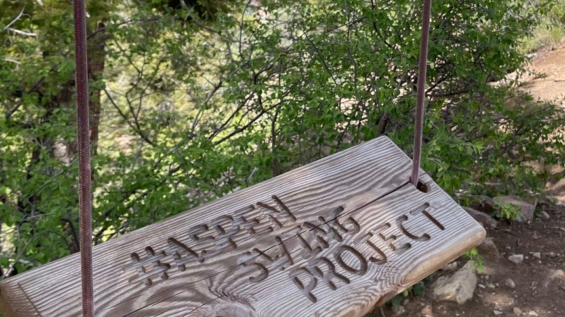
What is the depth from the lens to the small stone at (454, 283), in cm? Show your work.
Opposite edges: (432, 297), (476, 273)
Real size across the view ≈ 27.0 cm
Apparent size = √((476 − 432)² + (297 − 273)²) = 50 px
Focal length ≈ 690 px
Distance = focal length × real size / apparent size = 690 × 27.0 / 50 = 372.6 cm
